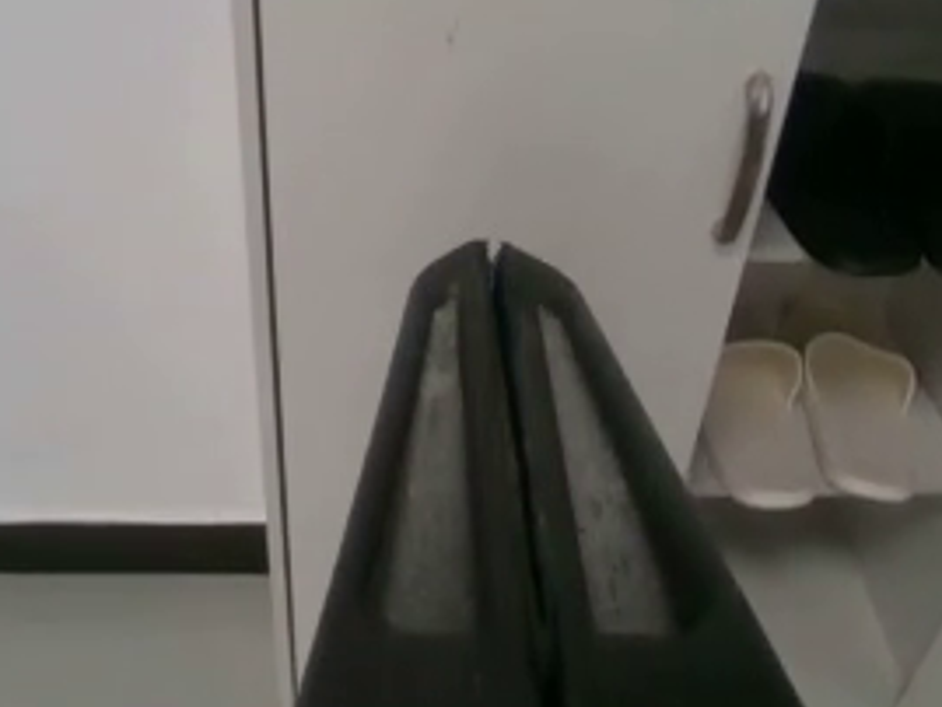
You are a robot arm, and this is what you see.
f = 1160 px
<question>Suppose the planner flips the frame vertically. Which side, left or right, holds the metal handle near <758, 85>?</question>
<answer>right</answer>
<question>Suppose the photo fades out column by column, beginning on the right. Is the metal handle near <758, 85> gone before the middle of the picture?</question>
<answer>yes</answer>
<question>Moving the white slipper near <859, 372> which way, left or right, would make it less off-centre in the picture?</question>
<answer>left</answer>
